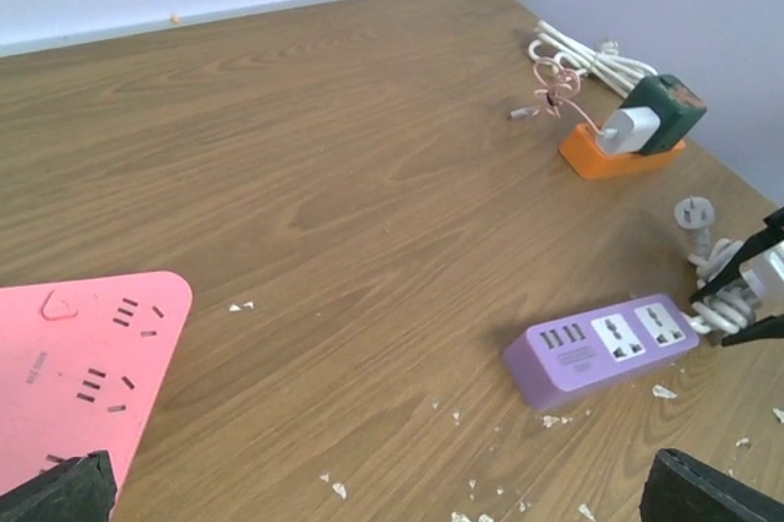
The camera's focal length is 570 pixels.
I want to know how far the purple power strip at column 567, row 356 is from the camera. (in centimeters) 37.2
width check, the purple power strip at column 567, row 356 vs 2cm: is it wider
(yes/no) Yes.
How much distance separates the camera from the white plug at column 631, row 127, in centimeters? 52.0
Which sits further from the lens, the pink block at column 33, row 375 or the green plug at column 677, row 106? green plug
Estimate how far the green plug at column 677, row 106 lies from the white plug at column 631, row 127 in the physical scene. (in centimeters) 5.3
